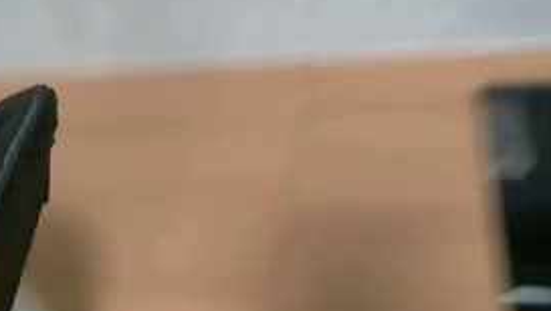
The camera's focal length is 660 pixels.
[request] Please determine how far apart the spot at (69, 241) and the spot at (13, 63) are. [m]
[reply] Approximately 0.345 m.
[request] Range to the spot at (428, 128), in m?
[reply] Approximately 0.755 m.
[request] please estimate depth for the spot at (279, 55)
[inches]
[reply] Approximately 34.0 in.
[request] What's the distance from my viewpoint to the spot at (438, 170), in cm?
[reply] Approximately 71.3 cm.
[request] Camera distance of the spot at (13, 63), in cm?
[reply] Approximately 93.5 cm.
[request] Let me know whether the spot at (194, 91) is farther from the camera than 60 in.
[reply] Nope.
